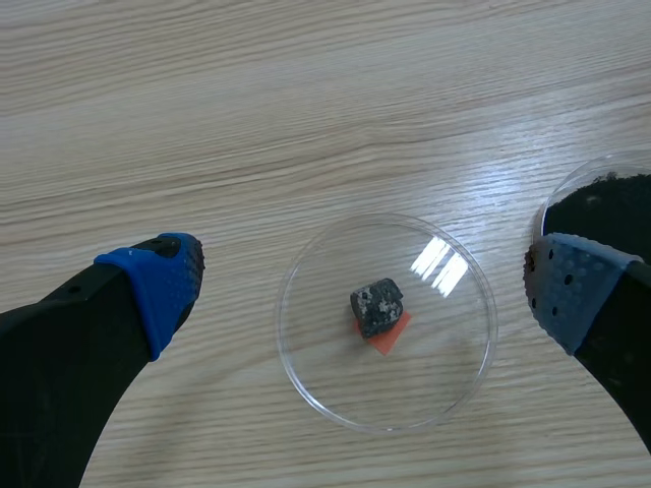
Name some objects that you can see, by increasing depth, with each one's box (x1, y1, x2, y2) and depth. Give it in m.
- black rock: [350, 279, 404, 339], 0.164 m
- clear petri dish: [276, 215, 498, 433], 0.170 m
- orange paper square: [354, 312, 411, 355], 0.174 m
- black powder: [543, 173, 651, 263], 0.178 m
- clear petri dish: [532, 150, 651, 242], 0.188 m

